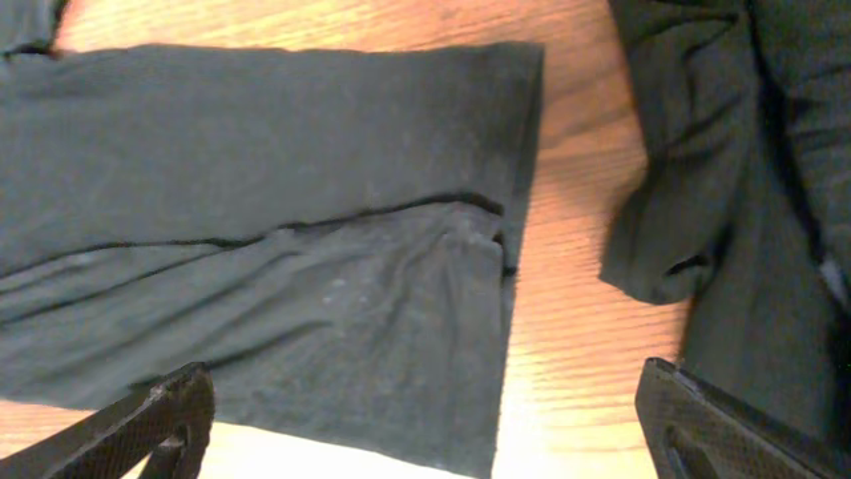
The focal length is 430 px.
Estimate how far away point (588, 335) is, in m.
0.238
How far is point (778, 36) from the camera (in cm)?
19.4
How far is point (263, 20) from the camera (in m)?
0.291
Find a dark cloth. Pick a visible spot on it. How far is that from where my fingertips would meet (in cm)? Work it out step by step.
Where the fingertips would meet: pixel (420, 396), depth ≈ 9.5 cm
Dark cloth: pixel (263, 200), depth ≈ 28.1 cm
Ahead = object depth − fingertip depth = 28.1 − 9.5 = 18.6 cm
Right of the fingertips ≈ -10.3 cm
Down from the fingertips ≈ -5.9 cm
Distance = √(ahead² + right² + down²) = √(18.6² + (-10.3)² + (-5.9)²) = 22.1 cm
